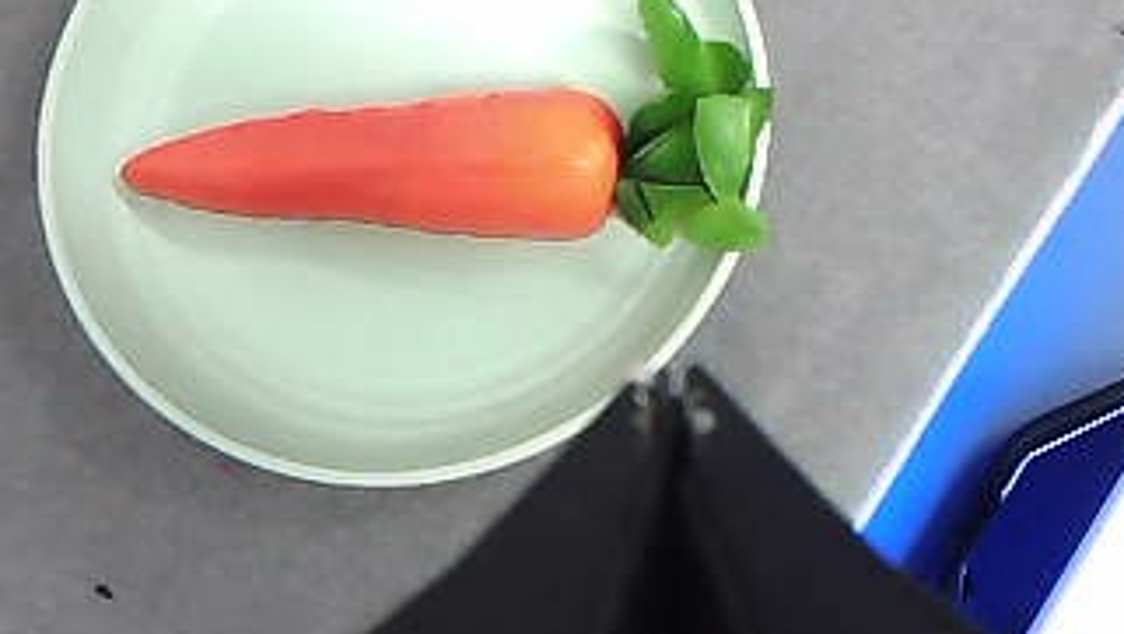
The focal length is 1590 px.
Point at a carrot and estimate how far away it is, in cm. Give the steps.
Pixel: (491, 166)
Edge pixels: (127, 162), (618, 162)
Span in pixels = 618 - 127 = 491 px
True span ≈ 13.9 cm
Distance = focal length * true span / span in pixels = 1590 * 13.9 / 491 = 45.0 cm
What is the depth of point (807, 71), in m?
0.461
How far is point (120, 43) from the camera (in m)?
0.457
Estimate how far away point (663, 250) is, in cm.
43.9
